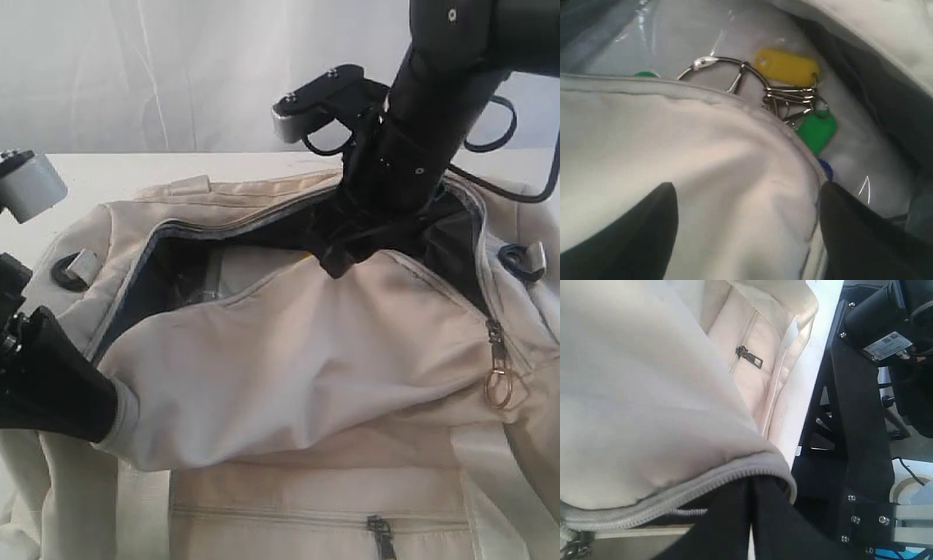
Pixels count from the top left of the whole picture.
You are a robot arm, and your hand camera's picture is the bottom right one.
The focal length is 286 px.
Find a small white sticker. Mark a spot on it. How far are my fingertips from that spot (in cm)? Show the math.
Where the fingertips would meet: pixel (749, 484), depth ≈ 12.0 cm
Small white sticker: pixel (883, 343), depth ≈ 45.8 cm
Forward = object depth − fingertip depth = 45.8 − 12.0 = 33.8 cm
Right of the fingertips ≈ 21.6 cm
Down from the fingertips ≈ -13.3 cm
Total distance = √(forward² + right² + down²) = √(33.8² + 21.6² + (-13.3)²) = 42.3 cm
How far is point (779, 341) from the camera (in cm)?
32.2
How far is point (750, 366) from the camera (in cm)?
27.7
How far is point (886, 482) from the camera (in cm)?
56.7
